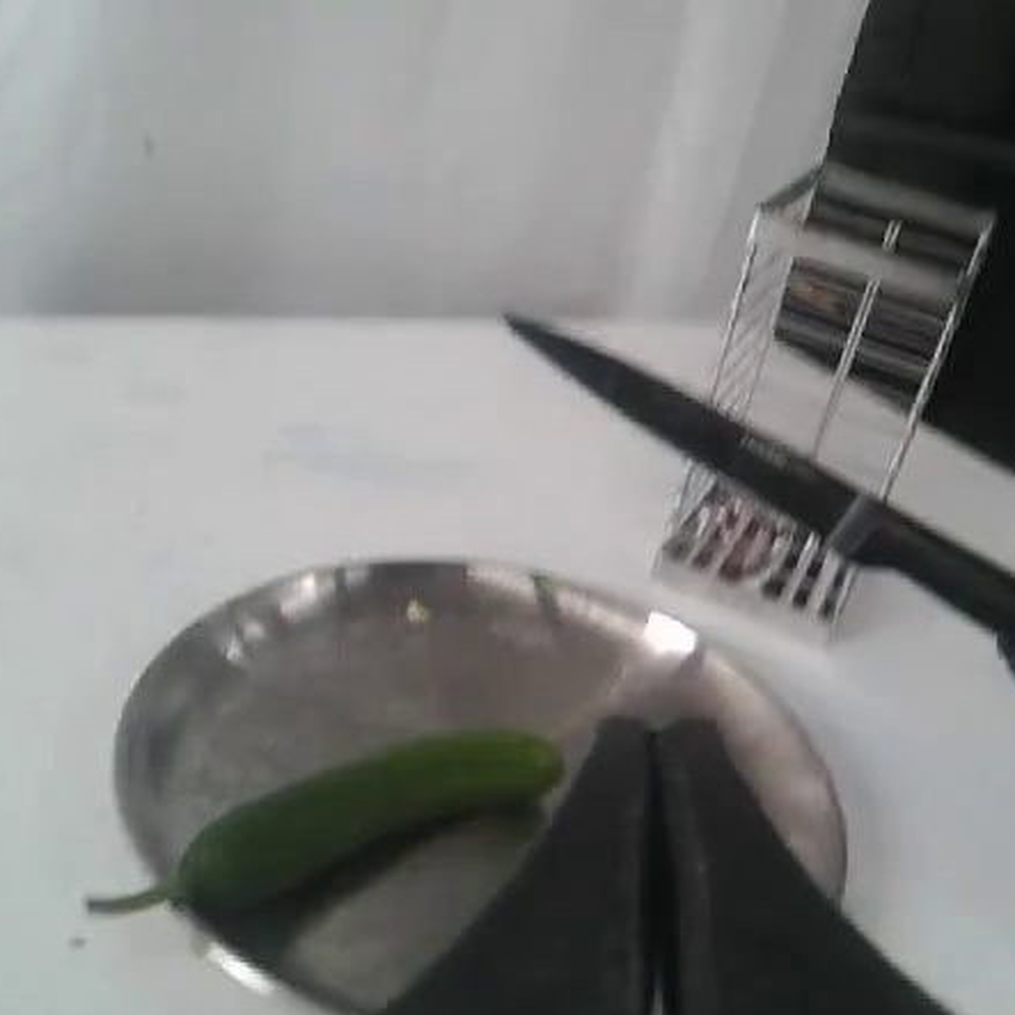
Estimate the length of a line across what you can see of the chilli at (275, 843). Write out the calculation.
Physical size ≈ 15.7 cm
Opposite edges: (95, 911), (552, 740)
Size in pixels = √((552 - 95)² + (911 - 740)²) = 488 px
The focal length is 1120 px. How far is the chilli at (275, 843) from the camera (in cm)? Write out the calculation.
Depth = focal length · physical size / size in pixels = 1120 · 15.7 / 488 = 36.0 cm
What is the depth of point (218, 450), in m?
0.601
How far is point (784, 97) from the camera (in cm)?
112.3
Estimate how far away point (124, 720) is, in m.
0.373
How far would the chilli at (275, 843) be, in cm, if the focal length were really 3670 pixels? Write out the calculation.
Depth = focal length · physical size / size in pixels = 3670 · 15.7 / 488 = 118.1 cm
